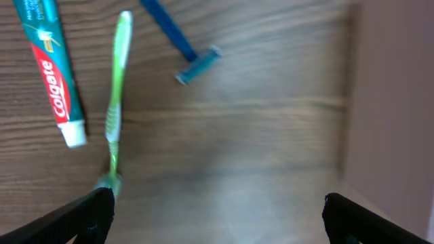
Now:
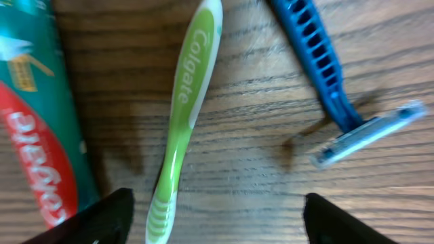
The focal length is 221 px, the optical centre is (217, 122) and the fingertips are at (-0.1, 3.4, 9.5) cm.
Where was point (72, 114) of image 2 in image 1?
[68, 65]
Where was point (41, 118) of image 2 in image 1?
[55, 64]
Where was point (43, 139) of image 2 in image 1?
[55, 73]
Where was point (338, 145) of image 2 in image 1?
[190, 70]
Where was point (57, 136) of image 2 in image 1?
[61, 72]
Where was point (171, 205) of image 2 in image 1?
[116, 109]
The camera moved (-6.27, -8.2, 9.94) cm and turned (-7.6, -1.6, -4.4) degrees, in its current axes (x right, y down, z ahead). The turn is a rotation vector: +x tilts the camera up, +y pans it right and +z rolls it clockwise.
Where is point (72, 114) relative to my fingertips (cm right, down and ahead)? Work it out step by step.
In image 1: (68, 65)
Lens distortion: small
Corrected for the turn = (68, 65) rotated by (7.6, 1.6, 4.4) degrees = (76, 22)
Disparity in y = 22 − 114 = -92 px
Pixels from centre = 22 − 122 = -100 px
Depth = (focal length × move down − pixels from centre × move ahead) / disparity = (221 × (-8.2) − (-100) × 9.94) / (-92) = (-1812.2 − (-994)) / (-92) = -818.2 / (-92) = 8.9 cm
Right of the camera = (x − centre x) × depth / focal length = (72 − 217) × 8.9 / 221 = -5.8 cm
Down from the camera = (y − centre y) × depth / focal length = (114 − 122) × 8.9 / 221 = -0.3 cm
Offset = (right, down, depth) − fingertips = (-5.8, -0.3, 8.9) − (-0.1, 3.4, 9.5) = (-5.7, -3.7, -0.6) cm
Between the fingers? no
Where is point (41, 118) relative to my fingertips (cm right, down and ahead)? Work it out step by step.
In image 1: (55, 64)
Lens distortion: small
Corrected for the turn = (55, 64) rotated by (7.6, 1.6, 4.4) degrees = (63, 20)
Disparity in y = 20 − 118 = -98 px
Pixels from centre = 20 − 122 = -102 px
Depth = (focal length × move down − pixels from centre × move ahead) / disparity = (221 × (-8.2) − (-102) × 9.94) / (-98) = (-1812.2 − (-1013.88)) / (-98) = -798.32 / (-98) = 8.1 cm
Right of the camera = (x − centre x) × depth / focal length = (41 − 217) × 8.1 / 221 = -6.5 cm
Down from the camera = (y − centre y) × depth / focal length = (118 − 122) × 8.1 / 221 = -0.1 cm
Offset = (right, down, depth) − fingertips = (-6.5, -0.1, 8.1) − (-0.1, 3.4, 9.5) = (-6.4, -3.5, -1.4) cm
Between the fingers? no
